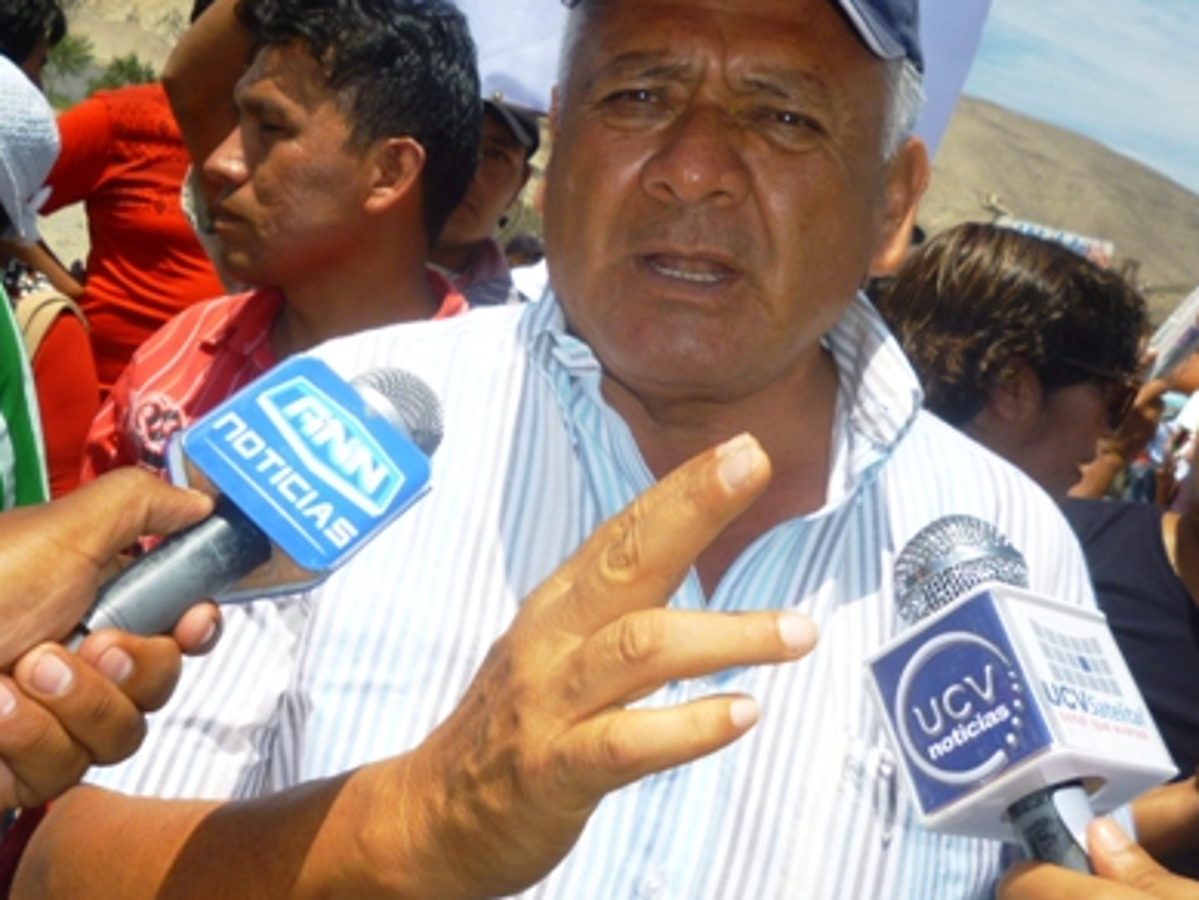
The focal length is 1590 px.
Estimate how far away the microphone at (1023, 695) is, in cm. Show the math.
Opposite edges: (924, 530), (1084, 872)
True size parallel to the image plane ≈ 14.1 cm
Size in pixels = sqrt((1084 - 924)^2 + (872 - 530)^2) = 378 px
Distance = focal length * true size / size in pixels = 1590 * 14.1 / 378 = 59.3 cm
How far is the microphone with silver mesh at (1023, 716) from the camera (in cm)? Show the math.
Opposite edges: (926, 530), (1088, 873)
True size parallel to the image plane ≈ 14.2 cm
Size in pixels = sqrt((1088 - 926)^2 + (873 - 530)^2) = 379 px
Distance = focal length * true size / size in pixels = 1590 * 14.2 / 379 = 59.6 cm
